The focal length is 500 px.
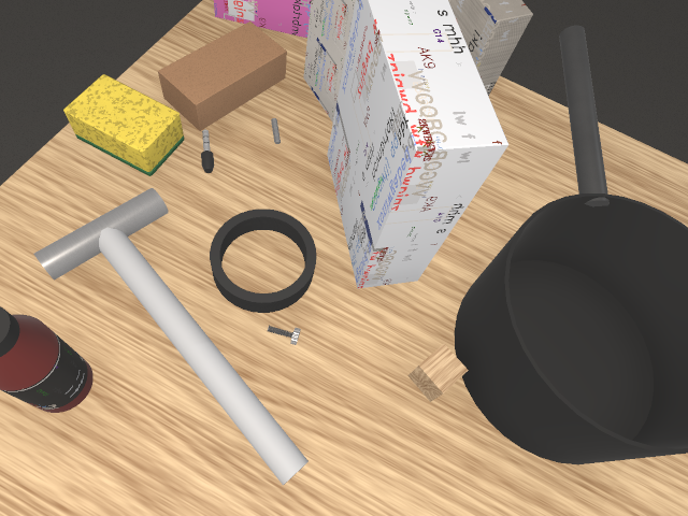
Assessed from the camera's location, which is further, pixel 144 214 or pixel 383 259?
pixel 144 214

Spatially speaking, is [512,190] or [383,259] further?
[512,190]

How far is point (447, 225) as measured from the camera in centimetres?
38.5

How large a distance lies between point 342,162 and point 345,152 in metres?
0.018

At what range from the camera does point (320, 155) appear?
1.746ft

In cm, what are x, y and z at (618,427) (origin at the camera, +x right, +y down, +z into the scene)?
(24.0, 14.8, 44.1)

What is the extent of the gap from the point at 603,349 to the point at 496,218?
16.3cm

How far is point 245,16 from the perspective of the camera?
0.595 meters

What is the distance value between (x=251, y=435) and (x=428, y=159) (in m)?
0.239

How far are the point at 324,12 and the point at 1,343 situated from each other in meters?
0.383

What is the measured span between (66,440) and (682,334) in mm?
513

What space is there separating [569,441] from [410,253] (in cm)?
18.2

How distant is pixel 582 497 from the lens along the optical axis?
0.413 metres

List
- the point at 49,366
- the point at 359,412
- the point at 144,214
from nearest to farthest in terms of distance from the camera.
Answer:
the point at 49,366
the point at 359,412
the point at 144,214

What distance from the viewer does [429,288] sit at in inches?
18.88

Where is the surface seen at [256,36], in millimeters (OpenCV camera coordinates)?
(-94, -239, 542)

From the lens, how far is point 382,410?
0.421 m

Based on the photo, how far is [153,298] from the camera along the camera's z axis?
0.410 m

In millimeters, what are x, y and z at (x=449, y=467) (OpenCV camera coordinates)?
(86, 170, 409)

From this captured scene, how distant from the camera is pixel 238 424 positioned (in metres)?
0.382

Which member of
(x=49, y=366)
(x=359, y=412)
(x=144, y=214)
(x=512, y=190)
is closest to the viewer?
(x=49, y=366)

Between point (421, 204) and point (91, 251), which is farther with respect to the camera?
point (91, 251)

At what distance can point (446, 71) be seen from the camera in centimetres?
32.4
